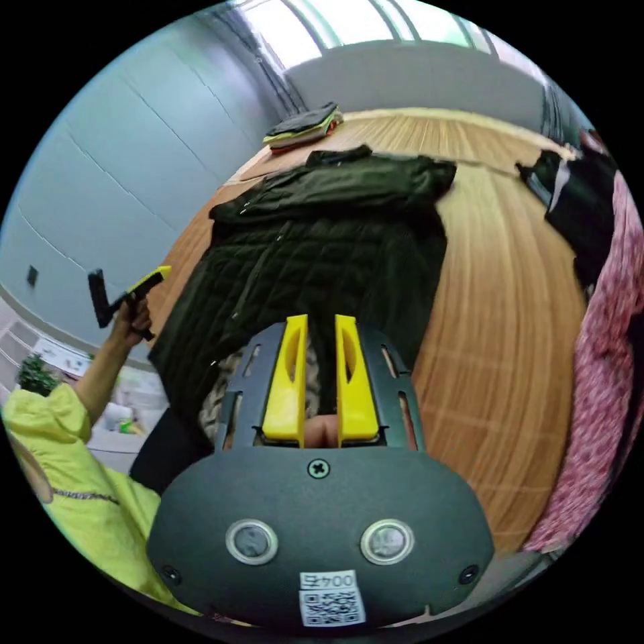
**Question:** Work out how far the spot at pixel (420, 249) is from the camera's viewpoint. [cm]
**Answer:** 19.3

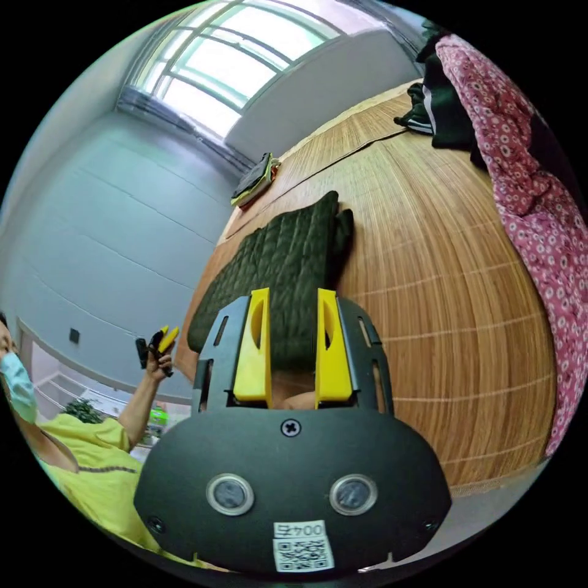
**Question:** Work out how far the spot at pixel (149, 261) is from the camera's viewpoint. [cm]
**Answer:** 103.5

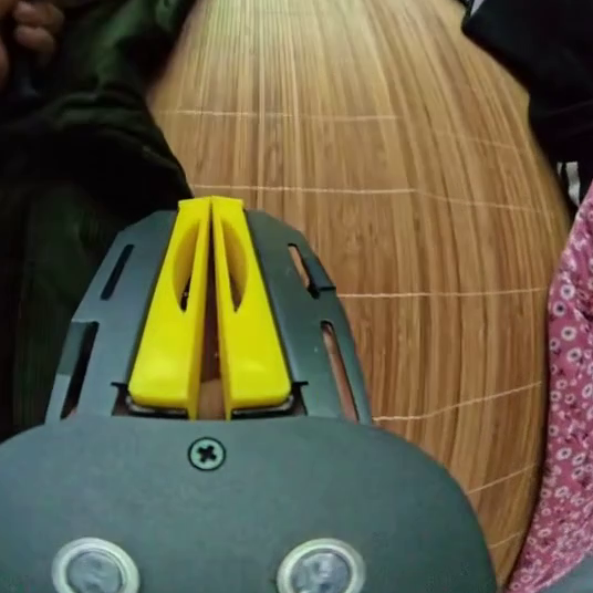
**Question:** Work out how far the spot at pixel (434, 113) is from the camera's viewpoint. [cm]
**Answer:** 17.7

